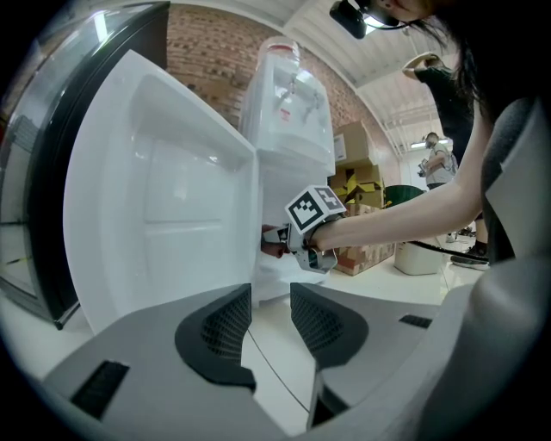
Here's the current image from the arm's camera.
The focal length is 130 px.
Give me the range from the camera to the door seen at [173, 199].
About 147 millimetres
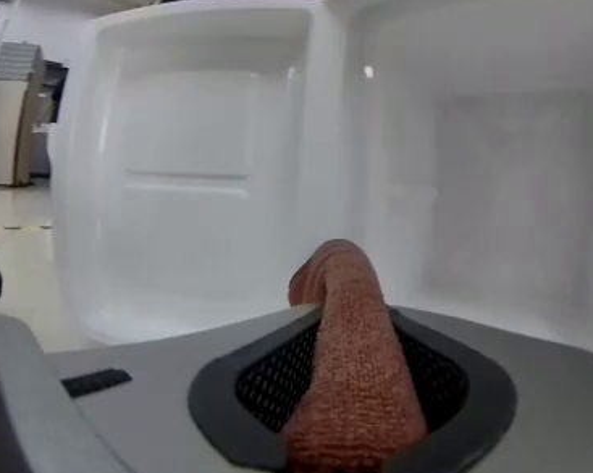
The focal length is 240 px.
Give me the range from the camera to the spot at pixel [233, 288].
About 246 millimetres
